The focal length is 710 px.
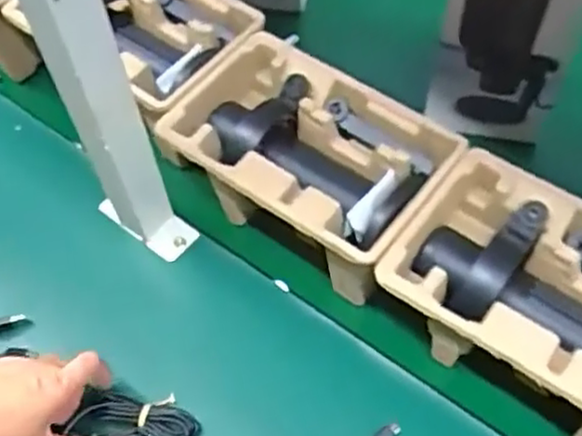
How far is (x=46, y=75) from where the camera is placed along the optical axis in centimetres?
76.8

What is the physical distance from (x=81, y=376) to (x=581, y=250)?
1.259 feet

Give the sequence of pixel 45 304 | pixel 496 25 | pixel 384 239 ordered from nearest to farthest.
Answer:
pixel 384 239 → pixel 496 25 → pixel 45 304

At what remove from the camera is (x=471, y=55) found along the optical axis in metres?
0.626

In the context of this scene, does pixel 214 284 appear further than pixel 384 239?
Yes

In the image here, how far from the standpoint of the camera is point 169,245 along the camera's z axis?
64.7cm

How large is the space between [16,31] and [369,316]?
1.506ft

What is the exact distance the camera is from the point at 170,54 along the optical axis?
0.676 meters

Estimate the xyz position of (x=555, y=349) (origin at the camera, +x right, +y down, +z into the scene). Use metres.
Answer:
(0.179, 0.089, 0.476)

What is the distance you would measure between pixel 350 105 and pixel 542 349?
0.841 ft

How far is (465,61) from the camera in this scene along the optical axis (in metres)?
0.635

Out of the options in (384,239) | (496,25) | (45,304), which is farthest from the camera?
(45,304)

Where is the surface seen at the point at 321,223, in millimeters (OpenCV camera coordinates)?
(23, 4, 544)

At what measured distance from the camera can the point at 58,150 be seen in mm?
736

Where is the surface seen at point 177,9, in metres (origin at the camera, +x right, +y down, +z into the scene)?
(-0.111, -0.203, 0.693)

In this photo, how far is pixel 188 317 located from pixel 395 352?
0.617ft

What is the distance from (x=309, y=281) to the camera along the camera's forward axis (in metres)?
0.631

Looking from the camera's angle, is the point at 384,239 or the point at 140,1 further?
the point at 140,1

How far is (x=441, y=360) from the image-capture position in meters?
0.579

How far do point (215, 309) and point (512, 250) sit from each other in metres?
0.263

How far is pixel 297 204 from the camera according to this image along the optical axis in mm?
555

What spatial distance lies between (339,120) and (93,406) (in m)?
0.309

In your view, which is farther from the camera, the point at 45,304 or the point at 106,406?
the point at 45,304
